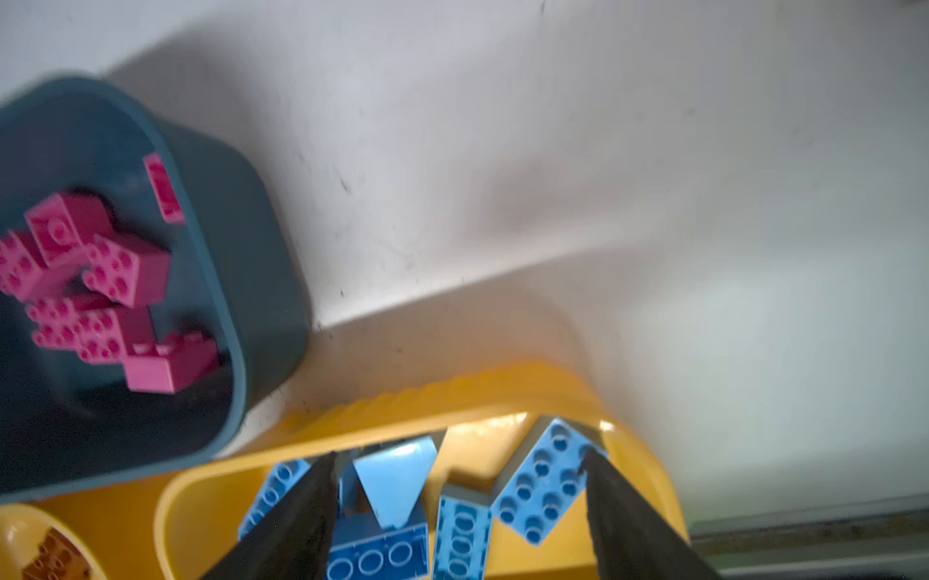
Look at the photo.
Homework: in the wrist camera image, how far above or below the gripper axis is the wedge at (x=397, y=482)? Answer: 2.9 inches down.
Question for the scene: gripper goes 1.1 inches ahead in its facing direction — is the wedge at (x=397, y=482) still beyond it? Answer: Yes.
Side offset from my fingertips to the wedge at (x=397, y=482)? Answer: 1.3 inches to the left.
